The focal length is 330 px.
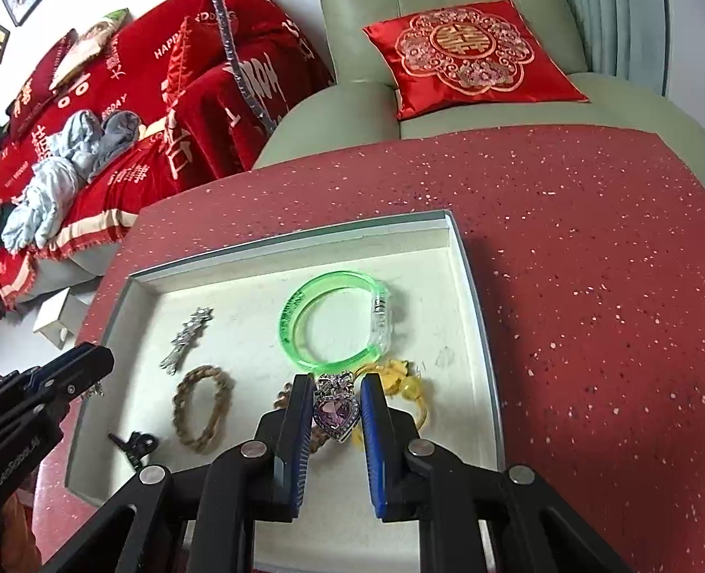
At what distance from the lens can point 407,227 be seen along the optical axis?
0.23 metres

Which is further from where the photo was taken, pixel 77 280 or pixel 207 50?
pixel 77 280

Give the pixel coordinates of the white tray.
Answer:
(474,311)

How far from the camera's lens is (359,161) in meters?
0.34

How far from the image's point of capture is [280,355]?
0.22 m

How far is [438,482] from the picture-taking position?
62 millimetres

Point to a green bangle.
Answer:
(327, 322)

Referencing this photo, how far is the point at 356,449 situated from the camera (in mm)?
168

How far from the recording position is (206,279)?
27.3 centimetres

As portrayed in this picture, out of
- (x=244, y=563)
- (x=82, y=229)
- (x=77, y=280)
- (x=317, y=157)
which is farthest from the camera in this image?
(x=77, y=280)

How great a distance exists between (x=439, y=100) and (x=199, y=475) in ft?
2.20

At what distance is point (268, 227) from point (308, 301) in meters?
0.11

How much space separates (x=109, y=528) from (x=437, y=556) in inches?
2.51

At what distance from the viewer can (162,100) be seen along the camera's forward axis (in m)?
1.05

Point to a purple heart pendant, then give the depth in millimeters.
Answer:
[335,415], 118 millimeters

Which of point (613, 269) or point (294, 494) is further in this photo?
point (613, 269)

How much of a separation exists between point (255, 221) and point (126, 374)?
194 mm

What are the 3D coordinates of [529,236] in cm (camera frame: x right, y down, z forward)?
(13.7, -4.0, 23.1)

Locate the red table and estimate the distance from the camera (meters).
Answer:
[588,257], 0.205 meters

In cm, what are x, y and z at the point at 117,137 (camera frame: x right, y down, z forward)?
(-94.0, -62.4, 101.2)

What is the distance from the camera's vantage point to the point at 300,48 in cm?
101.6
